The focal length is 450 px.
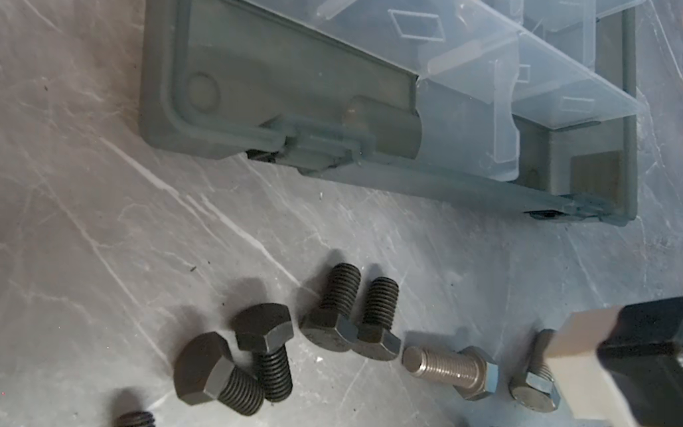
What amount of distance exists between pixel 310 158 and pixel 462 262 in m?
0.150

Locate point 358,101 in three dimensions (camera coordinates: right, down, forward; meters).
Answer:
(0.006, -0.050, 0.223)

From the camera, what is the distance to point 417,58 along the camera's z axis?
232 mm

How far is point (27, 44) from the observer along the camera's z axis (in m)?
0.133

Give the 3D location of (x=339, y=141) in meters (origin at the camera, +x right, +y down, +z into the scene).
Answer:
(-0.002, -0.022, 0.152)

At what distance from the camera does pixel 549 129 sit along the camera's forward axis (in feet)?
1.119

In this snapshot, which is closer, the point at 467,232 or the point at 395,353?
the point at 395,353

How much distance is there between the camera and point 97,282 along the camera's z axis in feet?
0.463

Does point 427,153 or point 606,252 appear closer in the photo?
point 427,153

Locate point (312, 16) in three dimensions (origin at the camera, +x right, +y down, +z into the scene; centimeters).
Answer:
(-1.4, -7.7, 19.3)

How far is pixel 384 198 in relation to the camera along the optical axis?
0.770 ft

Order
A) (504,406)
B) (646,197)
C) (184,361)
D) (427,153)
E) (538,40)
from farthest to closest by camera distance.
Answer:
(646,197), (504,406), (427,153), (538,40), (184,361)

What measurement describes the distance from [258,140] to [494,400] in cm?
23.4

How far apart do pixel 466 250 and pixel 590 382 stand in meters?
0.115

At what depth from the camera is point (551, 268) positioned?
1.116 ft

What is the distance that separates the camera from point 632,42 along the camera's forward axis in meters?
0.319

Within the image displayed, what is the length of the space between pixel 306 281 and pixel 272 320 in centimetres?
3.6

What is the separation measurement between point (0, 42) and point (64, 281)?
0.073 metres

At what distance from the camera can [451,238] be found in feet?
0.883

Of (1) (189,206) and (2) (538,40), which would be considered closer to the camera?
(1) (189,206)

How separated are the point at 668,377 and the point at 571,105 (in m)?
0.183

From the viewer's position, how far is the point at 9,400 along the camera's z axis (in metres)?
0.122

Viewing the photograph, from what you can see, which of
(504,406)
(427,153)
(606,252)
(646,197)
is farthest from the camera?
(646,197)
